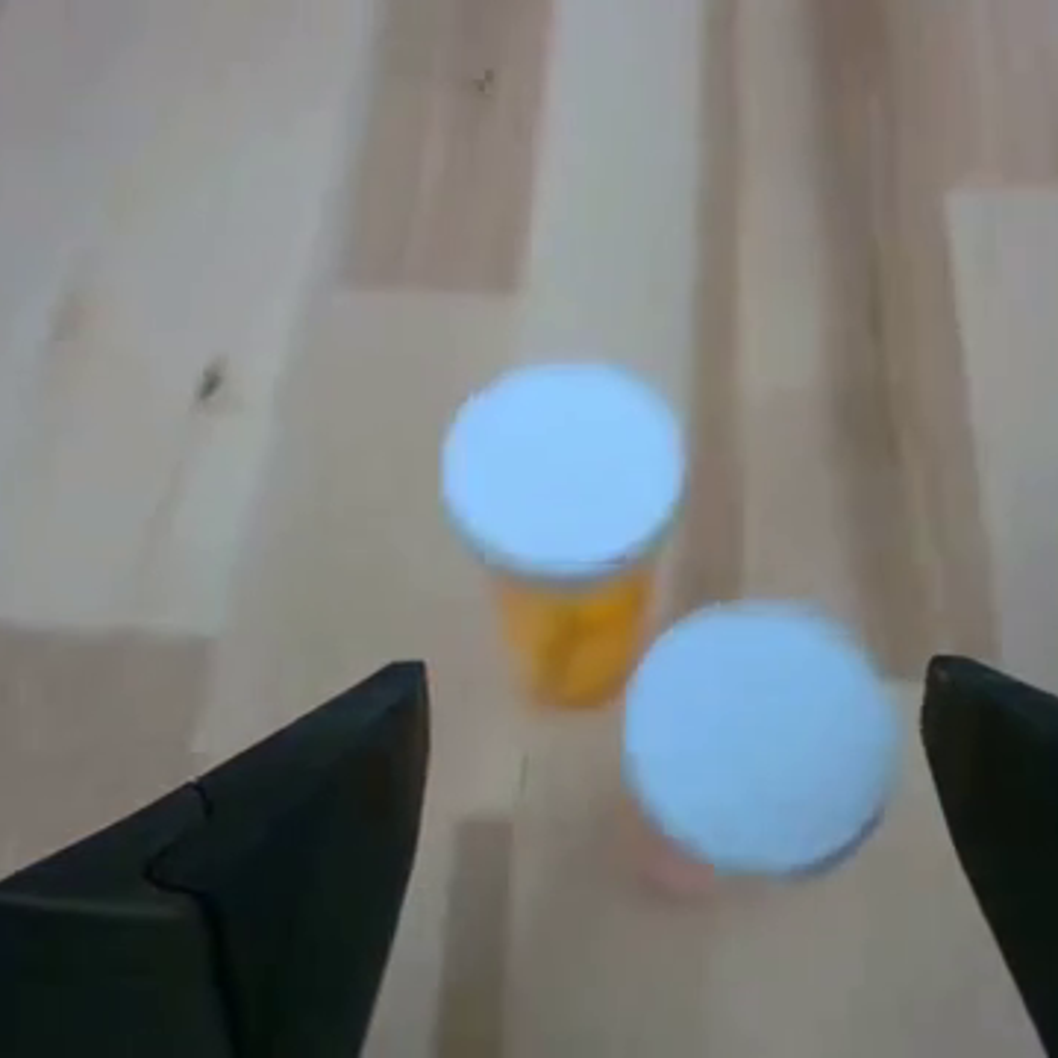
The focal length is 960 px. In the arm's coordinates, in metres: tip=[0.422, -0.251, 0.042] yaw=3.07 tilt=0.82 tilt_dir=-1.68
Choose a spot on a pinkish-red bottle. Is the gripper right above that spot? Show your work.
Pinkish-red bottle: pixel (756, 733)
Spot straight below the gripper: (676, 704)
Gap right in the picture: about 0.005 m
Gap up in the picture: about -0.009 m
Picture right, in the arm's axes = (cos(yaw), sin(yaw)) = (cos(3.07), sin(3.07)) = (-0.997, 0.072)
Picture up, in the arm's axes = (-sin(yaw), cos(yaw)) = (-0.072, -0.997)
Move = gap right * picture right + gap up * picture up = 0.005 * (-0.997, 0.072) + (-0.009) * (-0.072, -0.997) = (-0.004, 0.009) m
New position = tip + move = (0.422, -0.251) + (-0.004, 0.009) = (0.418, -0.242) m
Distance to move = sqrt((-0.004)^2 + 0.009^2) = 0.010 m
Lined up (within 0.02 m)? 0.010 < 0.02, so yes
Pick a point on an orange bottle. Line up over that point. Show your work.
Orange bottle: pixel (565, 504)
Spot straight below the gripper: (676, 704)
Gap right in the picture: about -0.013 m
Gap up in the picture: about 0.016 m
Picture right, in the arm's axes = (cos(yaw), sin(yaw)) = (cos(3.07), sin(3.07)) = (-0.997, 0.072)
Picture up, in the arm's axes = (-sin(yaw), cos(yaw)) = (-0.072, -0.997)
Move = gap right * picture right + gap up * picture up = -0.013 * (-0.997, 0.072) + 0.016 * (-0.072, -0.997) = (0.012, -0.017) m
New position = tip + move = (0.422, -0.251) + (0.012, -0.017) = (0.434, -0.268) m
Distance to move = sqrt(0.012^2 + (-0.017)^2) = 0.021 m
Lined up before the move (within 0.02 m)? 0.021 >= 0.02, so no
